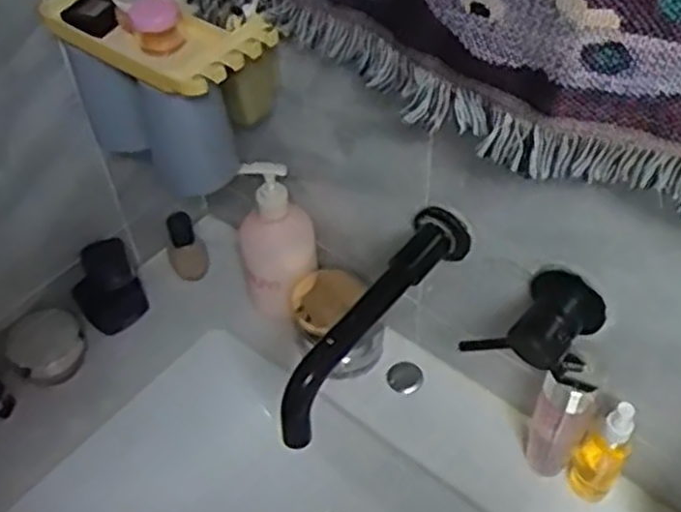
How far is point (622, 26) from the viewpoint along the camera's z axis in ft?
1.128

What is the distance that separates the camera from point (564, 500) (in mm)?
650

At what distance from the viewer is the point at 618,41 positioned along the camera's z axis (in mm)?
348

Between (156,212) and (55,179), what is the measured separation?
12.9 cm

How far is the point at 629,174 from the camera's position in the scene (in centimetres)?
40.6

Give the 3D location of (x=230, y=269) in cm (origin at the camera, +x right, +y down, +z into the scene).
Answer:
(-10.8, 1.3, 76.1)

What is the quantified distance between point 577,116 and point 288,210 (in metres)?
0.312

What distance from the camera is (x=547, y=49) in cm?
37.2

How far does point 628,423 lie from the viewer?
1.865 feet

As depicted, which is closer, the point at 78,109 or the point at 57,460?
the point at 78,109

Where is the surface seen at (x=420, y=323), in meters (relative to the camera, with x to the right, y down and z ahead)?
(0.073, 0.062, 0.694)

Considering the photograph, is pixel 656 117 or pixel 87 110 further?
pixel 87 110

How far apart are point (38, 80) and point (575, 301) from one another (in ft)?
1.318

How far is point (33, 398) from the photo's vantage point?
654mm

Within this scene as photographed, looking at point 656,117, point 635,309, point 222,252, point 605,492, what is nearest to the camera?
point 656,117

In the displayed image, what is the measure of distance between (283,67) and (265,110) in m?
0.041

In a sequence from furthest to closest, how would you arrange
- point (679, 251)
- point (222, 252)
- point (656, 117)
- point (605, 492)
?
1. point (222, 252)
2. point (605, 492)
3. point (679, 251)
4. point (656, 117)

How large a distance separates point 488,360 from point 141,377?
309mm

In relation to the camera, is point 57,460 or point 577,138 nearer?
point 577,138

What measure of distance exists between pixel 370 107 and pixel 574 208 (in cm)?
16.1

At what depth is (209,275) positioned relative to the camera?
0.755 metres

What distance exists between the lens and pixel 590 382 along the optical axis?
22.54 inches

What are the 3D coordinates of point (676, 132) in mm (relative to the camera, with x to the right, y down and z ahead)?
(163, -60, 363)
